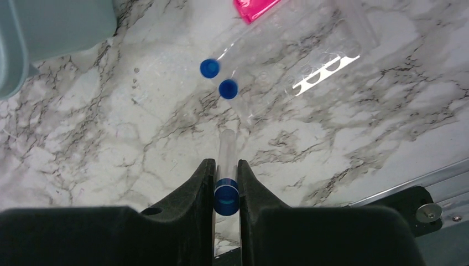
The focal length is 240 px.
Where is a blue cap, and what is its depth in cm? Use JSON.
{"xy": [209, 65], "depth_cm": 16.3}
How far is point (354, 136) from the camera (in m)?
0.266
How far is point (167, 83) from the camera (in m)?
0.259
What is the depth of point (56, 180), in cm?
32.8
